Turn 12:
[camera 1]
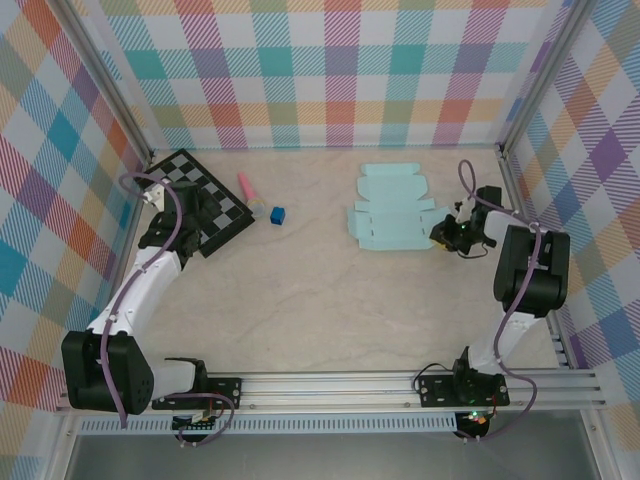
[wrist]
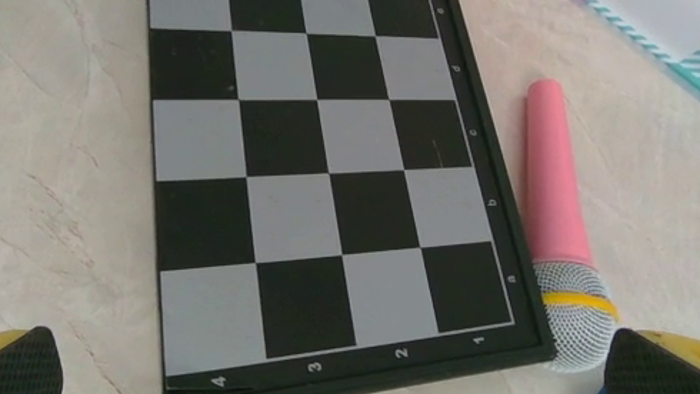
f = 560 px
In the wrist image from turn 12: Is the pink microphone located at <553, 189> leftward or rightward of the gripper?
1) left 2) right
2) right
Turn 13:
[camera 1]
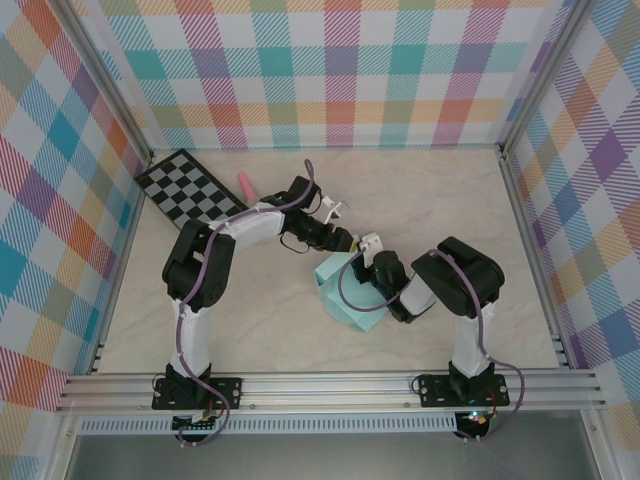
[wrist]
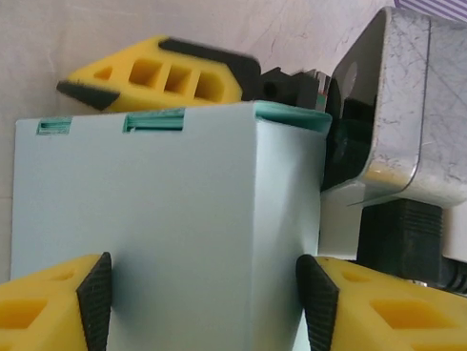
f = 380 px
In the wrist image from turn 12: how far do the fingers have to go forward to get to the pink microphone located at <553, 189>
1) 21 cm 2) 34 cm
1) 21 cm
